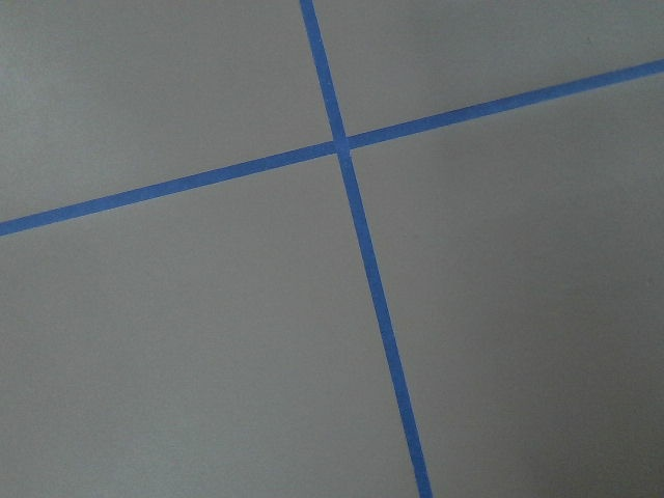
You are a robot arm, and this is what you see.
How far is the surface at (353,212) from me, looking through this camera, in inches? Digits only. 14.7
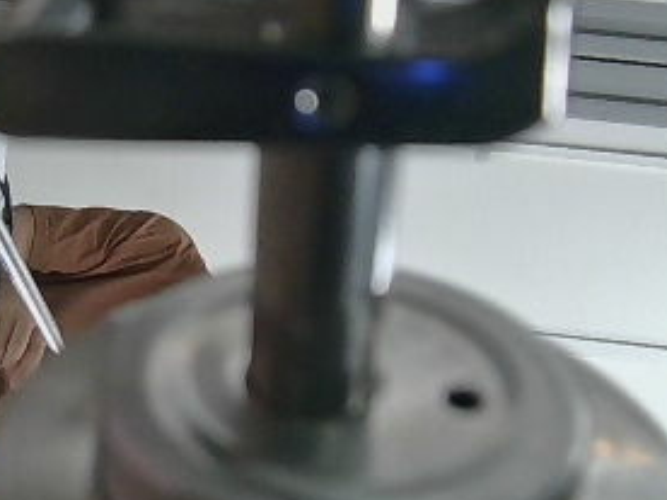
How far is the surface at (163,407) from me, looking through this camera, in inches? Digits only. 5.2
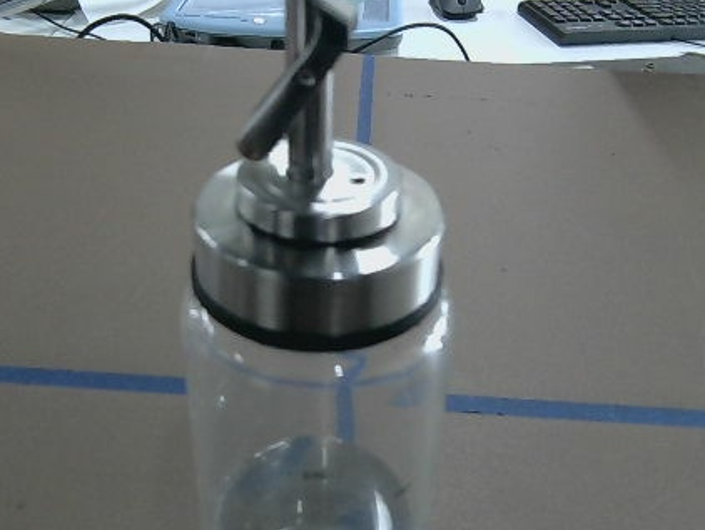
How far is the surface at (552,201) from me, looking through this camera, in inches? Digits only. 19.1
